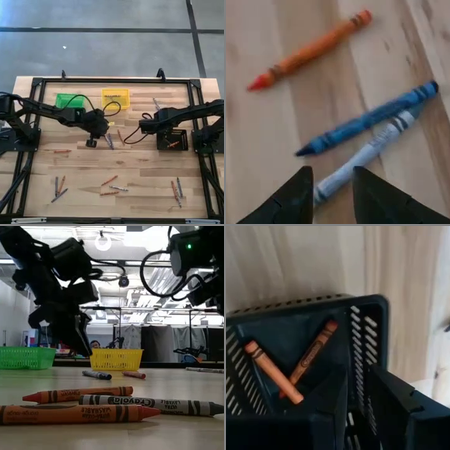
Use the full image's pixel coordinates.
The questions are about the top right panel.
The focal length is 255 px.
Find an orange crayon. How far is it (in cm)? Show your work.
Position in the image: (310, 50)
Edges: (248, 91), (371, 14)
Span in the image = √((371 - 248)² + (91 - 14)²) = 145 px
Real span ≈ 9.5 cm
Depth = focal length × real span / span in the image = 255 × 9.5 / 145 = 16.7 cm
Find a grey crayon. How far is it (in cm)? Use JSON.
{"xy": [361, 156], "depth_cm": 14.5}
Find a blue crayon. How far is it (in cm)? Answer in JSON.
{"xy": [369, 117], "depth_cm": 14.9}
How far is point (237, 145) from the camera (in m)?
0.15
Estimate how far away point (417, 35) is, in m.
0.16
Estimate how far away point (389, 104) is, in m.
0.15
